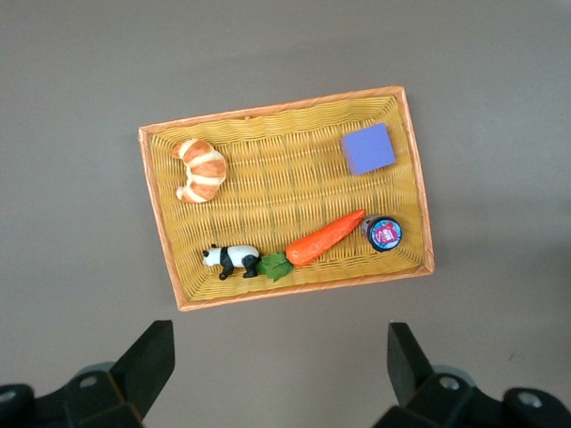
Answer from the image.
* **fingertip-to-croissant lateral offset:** left by 0.137 meters
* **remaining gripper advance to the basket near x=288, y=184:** 0.435 meters
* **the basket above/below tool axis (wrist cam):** up by 0.061 meters
